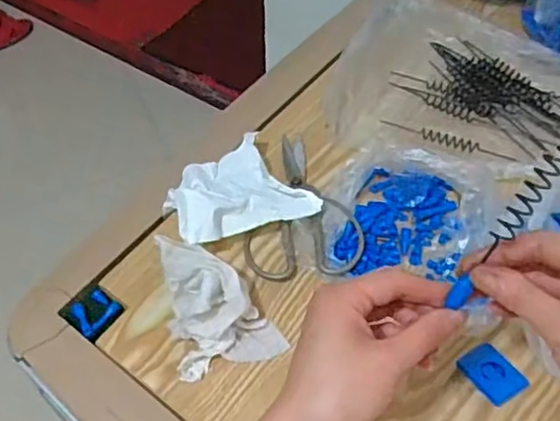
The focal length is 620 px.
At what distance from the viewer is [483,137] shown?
2.200ft

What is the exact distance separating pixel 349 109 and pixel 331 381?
434 mm

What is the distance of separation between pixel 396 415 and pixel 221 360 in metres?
0.145

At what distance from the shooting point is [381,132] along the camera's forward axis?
27.24 inches

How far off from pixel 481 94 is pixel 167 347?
44.9 cm

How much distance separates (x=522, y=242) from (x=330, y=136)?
36.5 cm

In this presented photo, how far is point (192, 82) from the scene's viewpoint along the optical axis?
2.080m

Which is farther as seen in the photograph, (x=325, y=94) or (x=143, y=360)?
(x=325, y=94)

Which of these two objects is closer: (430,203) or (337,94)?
(430,203)

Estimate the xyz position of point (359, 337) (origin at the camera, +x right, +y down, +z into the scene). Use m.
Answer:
(0.042, 0.067, 0.337)

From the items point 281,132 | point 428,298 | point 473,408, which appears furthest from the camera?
point 281,132

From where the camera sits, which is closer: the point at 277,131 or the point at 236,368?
the point at 236,368

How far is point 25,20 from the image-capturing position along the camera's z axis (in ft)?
8.208

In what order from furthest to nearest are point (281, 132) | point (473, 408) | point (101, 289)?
point (281, 132) → point (101, 289) → point (473, 408)

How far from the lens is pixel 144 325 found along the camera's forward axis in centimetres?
55.0

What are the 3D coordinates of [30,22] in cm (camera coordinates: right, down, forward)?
(-103.7, -78.2, 251.2)

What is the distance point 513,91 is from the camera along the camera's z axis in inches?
28.39

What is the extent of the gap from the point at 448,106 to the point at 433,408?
352 mm

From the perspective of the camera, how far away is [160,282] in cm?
57.4

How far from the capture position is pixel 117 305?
575 mm

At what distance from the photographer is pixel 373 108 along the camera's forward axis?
71.5 cm

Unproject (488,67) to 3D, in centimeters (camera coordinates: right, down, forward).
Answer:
(24.5, -16.8, 75.1)

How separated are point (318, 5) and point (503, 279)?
3.989 feet
